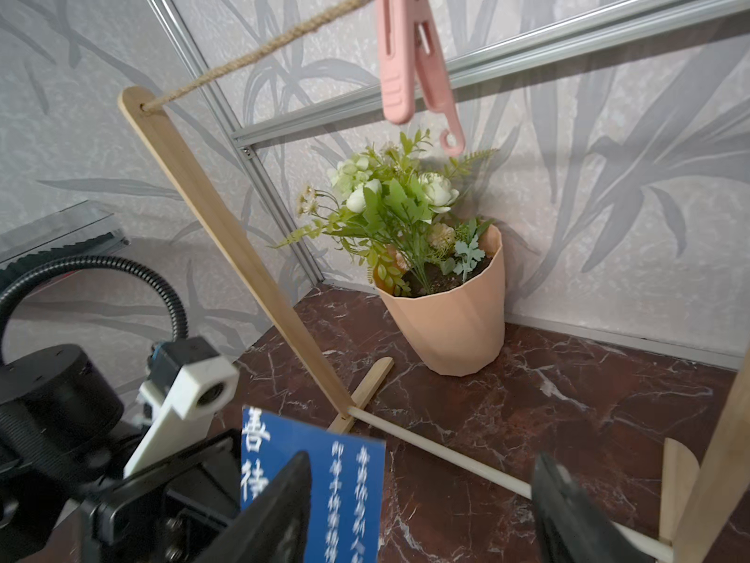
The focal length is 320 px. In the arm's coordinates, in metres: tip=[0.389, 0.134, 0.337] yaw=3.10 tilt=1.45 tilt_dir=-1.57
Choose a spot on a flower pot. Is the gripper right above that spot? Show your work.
Flower pot: pixel (452, 323)
Spot straight below the gripper: below the picture
Gap right in the picture ≈ -0.017 m
Gap up in the picture ≈ 0.277 m
Picture right, in the arm's axes = (cos(yaw), sin(yaw)) = (cos(3.10), sin(3.10)) = (-0.999, 0.042)
Picture up, in the arm's axes = (-sin(yaw), cos(yaw)) = (-0.042, -0.999)
Move = gap right × picture right + gap up × picture up = -0.017 × (-0.999, 0.042) + 0.277 × (-0.042, -0.999) = (0.005, -0.277) m
Goal = tip + move = (0.389, 0.134) + (0.005, -0.277) = (0.394, -0.143) m
Distance to move = √(0.005² + (-0.277)²) = 0.277 m
Lined up (within 0.02 m)? 0.277 ≥ 0.02, so no
